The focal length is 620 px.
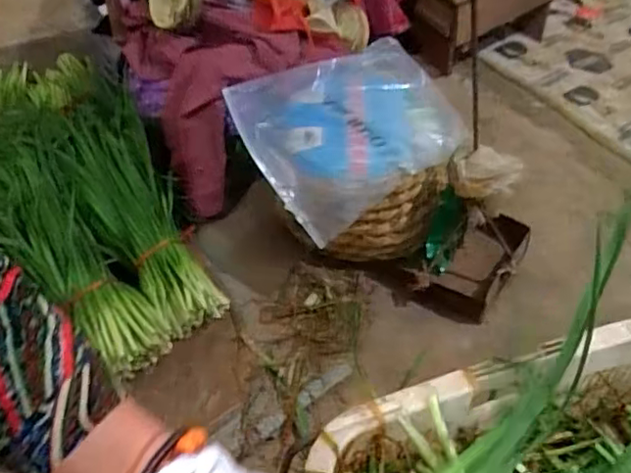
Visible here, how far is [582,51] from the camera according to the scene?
71.74 inches

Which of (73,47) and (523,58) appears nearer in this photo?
(73,47)

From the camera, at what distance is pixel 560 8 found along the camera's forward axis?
2036 millimetres

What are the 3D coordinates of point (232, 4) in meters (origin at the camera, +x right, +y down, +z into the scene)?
(-0.161, -0.452, 1.185)

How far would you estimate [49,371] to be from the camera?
0.32m

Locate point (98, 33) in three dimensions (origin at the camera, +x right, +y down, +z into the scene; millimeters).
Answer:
(-483, -453, 1368)

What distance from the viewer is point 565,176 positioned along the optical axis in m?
1.45

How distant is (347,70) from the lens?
117.5 centimetres

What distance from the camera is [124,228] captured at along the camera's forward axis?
1.08 metres

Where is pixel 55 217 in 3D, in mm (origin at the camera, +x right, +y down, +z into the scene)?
(-458, -34, 1098)

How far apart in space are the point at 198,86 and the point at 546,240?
2.565ft

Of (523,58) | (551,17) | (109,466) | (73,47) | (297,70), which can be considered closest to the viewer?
(109,466)

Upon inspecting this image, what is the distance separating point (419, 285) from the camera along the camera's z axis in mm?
1077

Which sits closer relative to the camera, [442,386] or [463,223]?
[442,386]

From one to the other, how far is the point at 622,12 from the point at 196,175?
1632 mm

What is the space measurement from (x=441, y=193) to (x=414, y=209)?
0.07 m

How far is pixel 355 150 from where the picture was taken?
1.06m

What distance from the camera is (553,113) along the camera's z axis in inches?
64.17

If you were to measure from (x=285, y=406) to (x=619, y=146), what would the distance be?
1085mm

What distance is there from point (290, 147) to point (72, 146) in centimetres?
41.8

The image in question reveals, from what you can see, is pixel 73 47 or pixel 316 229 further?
pixel 73 47

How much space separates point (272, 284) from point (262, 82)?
36.5 cm

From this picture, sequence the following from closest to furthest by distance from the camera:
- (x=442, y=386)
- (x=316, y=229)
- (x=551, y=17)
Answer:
(x=442, y=386)
(x=316, y=229)
(x=551, y=17)
